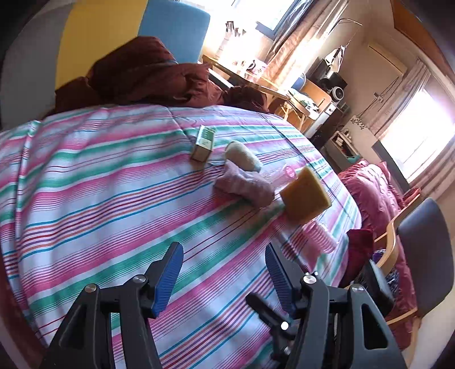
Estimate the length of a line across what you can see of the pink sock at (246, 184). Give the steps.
Physical span ≈ 8.4 cm
Endpoints: (223, 173), (273, 198)
Span in the image = √((273 - 223)² + (198 - 173)²) = 56 px
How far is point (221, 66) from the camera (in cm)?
85.4
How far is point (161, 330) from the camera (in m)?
0.126
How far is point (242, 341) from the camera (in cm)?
14.7
